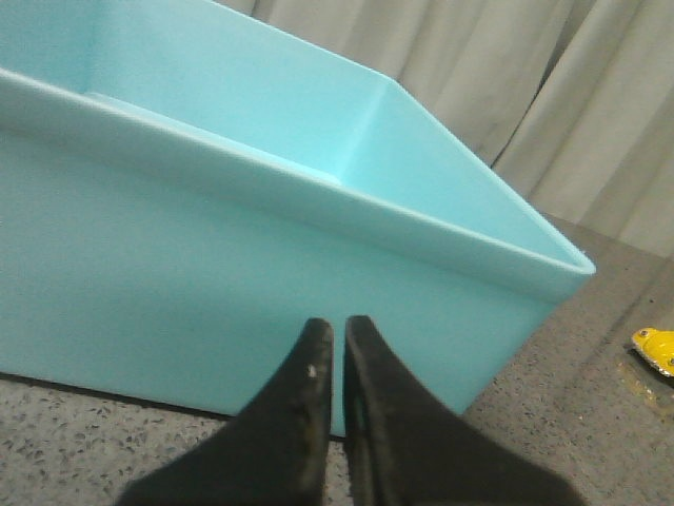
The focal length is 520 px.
<question>Between pixel (8, 248) and pixel (368, 484), what's closest to the camera?
a: pixel (8, 248)
b: pixel (368, 484)</question>
<answer>b: pixel (368, 484)</answer>
<question>How far into the scene is pixel (414, 198), counting from the camera?
a: 31.9 centimetres
b: 49.9 centimetres</question>
<answer>a: 31.9 centimetres</answer>
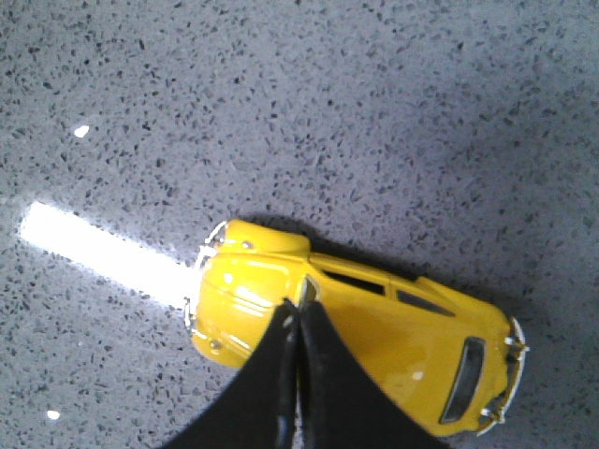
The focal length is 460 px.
<question>How far into the scene is pixel (101, 183), counting from the camera?
a: 8.5 centimetres
b: 17.5 centimetres</question>
<answer>b: 17.5 centimetres</answer>
